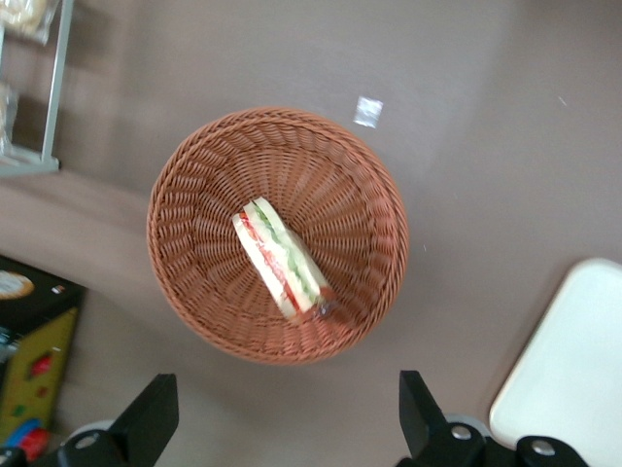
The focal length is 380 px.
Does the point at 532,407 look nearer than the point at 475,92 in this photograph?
No

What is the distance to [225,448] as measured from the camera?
0.55 meters

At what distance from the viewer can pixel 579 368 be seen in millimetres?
483

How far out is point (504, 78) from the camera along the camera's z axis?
0.42 metres

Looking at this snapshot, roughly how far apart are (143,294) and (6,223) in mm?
202

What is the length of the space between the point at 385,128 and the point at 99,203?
0.37m

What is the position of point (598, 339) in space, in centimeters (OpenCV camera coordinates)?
(35.9, 12.6, 47.3)

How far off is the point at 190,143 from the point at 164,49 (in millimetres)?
130

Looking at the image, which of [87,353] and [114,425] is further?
[87,353]

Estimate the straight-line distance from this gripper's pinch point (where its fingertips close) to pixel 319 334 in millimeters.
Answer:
306

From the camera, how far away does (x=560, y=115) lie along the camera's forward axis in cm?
42.4

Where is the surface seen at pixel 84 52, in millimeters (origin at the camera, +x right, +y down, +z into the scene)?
(-272, -221, 443)

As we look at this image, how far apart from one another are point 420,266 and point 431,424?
1.239 feet

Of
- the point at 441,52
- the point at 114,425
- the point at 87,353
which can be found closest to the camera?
the point at 114,425

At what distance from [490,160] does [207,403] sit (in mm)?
496

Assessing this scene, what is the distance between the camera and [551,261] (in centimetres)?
46.0

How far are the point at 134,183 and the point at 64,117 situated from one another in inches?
4.50

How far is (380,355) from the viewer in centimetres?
50.3

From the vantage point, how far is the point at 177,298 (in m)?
0.45

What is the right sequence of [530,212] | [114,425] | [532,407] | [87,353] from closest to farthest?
[114,425] → [530,212] → [532,407] → [87,353]

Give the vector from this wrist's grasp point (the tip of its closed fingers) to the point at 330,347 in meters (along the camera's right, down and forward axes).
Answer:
(0.032, 0.075, 0.280)

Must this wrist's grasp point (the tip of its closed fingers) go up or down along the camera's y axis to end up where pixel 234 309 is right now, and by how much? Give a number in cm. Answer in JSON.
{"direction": "down", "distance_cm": 3.9}

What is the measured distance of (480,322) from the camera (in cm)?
48.4

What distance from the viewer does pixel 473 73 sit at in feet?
1.38

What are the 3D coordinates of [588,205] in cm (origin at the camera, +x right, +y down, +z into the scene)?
(32.5, -4.0, 44.3)

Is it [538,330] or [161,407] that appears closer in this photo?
[161,407]

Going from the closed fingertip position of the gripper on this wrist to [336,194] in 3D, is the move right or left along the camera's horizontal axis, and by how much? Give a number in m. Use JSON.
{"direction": "right", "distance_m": 0.039}
